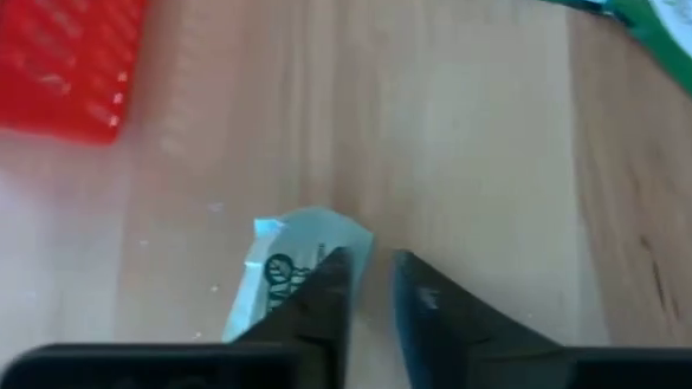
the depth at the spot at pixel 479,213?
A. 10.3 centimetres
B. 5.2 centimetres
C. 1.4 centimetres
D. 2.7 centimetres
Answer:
A.
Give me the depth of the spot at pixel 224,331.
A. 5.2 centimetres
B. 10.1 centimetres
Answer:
B.
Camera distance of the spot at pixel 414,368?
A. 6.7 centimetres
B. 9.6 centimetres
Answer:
B.
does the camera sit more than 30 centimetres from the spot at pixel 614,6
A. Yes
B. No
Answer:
B.
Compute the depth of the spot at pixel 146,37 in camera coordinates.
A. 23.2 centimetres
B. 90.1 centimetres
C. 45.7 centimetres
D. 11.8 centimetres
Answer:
D.
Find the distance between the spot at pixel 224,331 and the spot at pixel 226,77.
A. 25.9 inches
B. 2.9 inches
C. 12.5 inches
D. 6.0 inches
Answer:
B.
